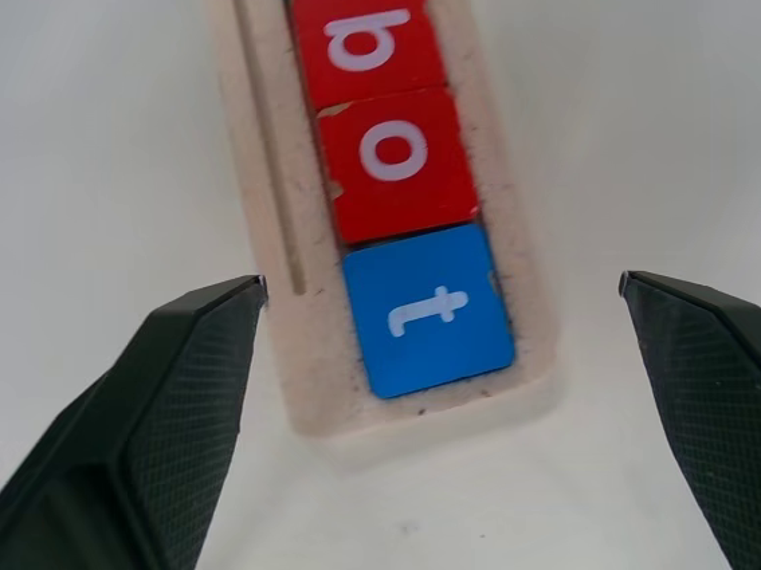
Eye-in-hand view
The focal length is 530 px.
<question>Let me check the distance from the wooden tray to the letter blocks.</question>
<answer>3 centimetres.</answer>
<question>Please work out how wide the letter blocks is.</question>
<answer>3 centimetres.</answer>
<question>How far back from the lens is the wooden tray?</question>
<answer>12 centimetres.</answer>
